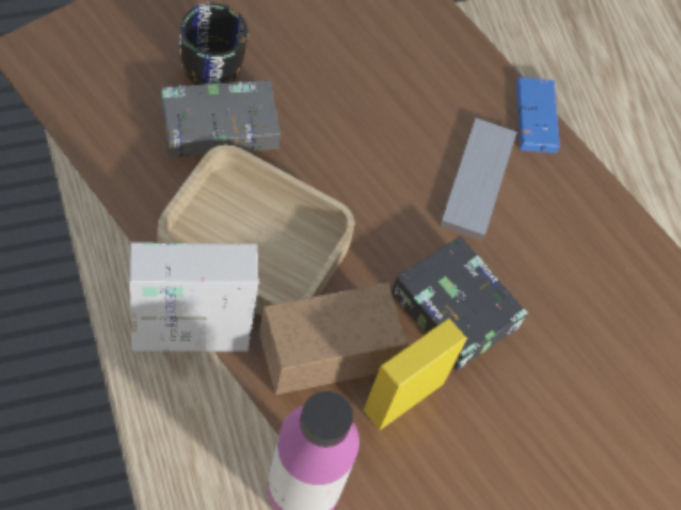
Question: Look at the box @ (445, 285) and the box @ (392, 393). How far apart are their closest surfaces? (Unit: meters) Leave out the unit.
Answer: 0.014

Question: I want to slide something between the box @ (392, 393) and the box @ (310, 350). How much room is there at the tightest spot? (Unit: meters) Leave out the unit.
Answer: 0.010

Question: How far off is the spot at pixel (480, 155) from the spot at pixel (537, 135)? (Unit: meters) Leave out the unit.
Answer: 0.050

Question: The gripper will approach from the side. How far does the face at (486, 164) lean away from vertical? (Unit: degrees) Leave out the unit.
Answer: 90

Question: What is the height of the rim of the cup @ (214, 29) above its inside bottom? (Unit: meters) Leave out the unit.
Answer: 0.042

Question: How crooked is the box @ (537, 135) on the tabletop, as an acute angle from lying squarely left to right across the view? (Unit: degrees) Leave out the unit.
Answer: 90

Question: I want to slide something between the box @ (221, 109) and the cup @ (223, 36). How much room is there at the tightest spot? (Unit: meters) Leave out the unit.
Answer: 0.006

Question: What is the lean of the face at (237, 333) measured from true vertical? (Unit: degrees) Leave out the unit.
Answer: 0

